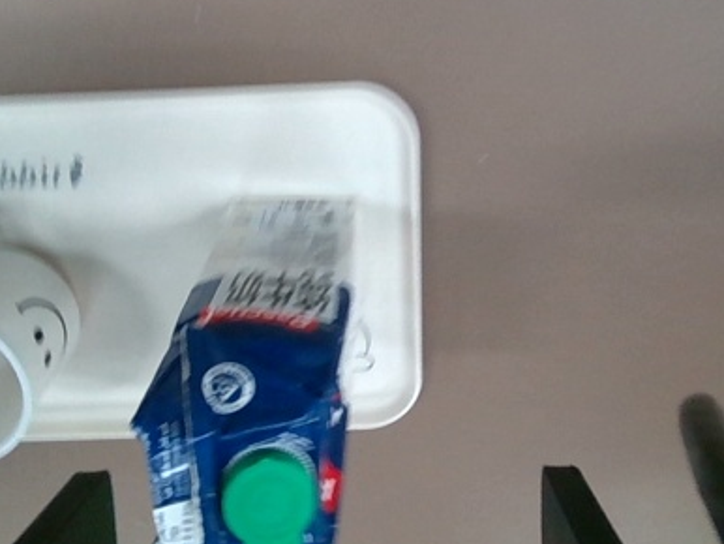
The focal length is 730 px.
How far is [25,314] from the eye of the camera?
0.389 meters

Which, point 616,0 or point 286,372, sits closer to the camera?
point 286,372

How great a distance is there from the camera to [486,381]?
1.565 feet

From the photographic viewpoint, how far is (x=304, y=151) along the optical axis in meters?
0.404

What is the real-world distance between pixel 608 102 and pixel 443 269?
0.445 ft

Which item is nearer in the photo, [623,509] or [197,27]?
[197,27]

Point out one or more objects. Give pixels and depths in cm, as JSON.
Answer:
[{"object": "milk", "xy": [250, 402], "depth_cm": 24.1}]

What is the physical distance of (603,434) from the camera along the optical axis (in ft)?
1.624

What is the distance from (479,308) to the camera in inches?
17.84

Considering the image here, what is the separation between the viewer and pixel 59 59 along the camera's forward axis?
388 mm

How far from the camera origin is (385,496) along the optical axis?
520 mm

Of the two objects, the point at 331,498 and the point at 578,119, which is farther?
the point at 578,119

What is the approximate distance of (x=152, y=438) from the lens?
0.244 meters

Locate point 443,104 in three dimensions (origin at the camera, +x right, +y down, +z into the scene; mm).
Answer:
(45, -93, 397)

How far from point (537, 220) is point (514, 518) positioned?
22.9 cm

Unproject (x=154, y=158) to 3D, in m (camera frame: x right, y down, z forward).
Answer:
(-0.117, -0.065, 0.408)

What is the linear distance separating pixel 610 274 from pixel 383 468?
202 mm

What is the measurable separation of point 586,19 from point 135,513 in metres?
0.440
